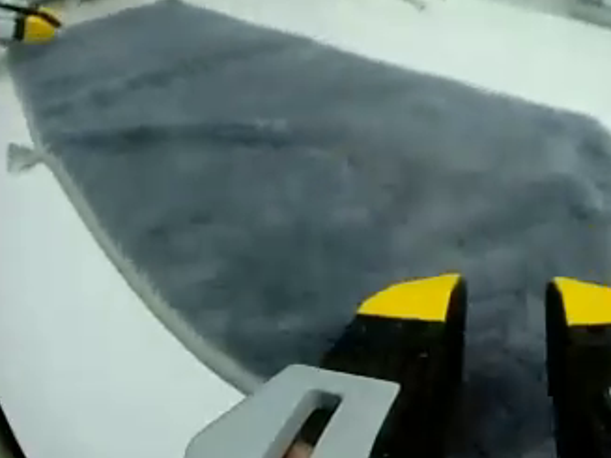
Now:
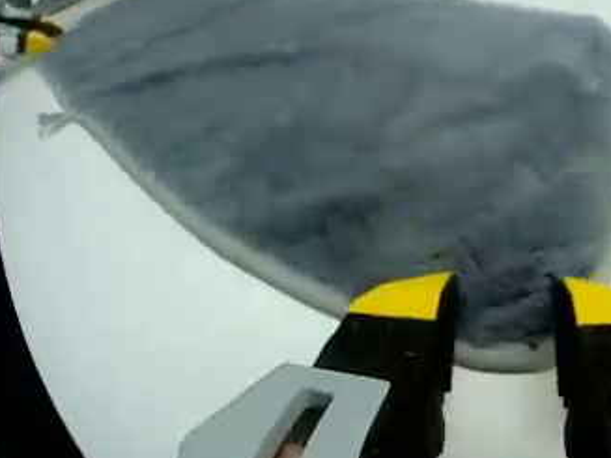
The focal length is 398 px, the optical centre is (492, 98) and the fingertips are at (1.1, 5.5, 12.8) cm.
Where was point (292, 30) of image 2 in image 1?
[281, 101]
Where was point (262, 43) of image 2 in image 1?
[250, 115]
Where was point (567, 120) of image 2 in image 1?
[570, 238]
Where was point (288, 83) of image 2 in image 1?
[279, 170]
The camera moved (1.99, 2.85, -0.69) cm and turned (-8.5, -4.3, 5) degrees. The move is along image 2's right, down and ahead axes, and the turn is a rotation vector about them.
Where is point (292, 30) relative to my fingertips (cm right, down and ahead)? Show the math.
Match in image 1: (281, 101)
Lens distortion: too large to triangulate
Depth ≈ 29.3 cm
Right of the camera ≈ -16.3 cm
Down from the camera ≈ -5.5 cm
From the fingertips = (right, down, depth) − fingertips = (-16.3, -5.5, 29.3) − (1.1, 5.5, 12.8) = (-17.4, -11.0, 16.5) cm
Is that point where the fingertips would close? no
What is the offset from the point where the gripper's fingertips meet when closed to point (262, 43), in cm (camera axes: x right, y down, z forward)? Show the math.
Match in image 1: (250, 115)
Lens distortion: too large to triangulate
Depth ≈ 26.5 cm
Right of the camera ≈ -17.5 cm
Down from the camera ≈ -4.2 cm
From the fingertips = (right, down, depth) − fingertips = (-17.5, -4.2, 26.5) − (1.1, 5.5, 12.8) = (-18.6, -9.7, 13.7) cm
Is that point where the fingertips would close? no
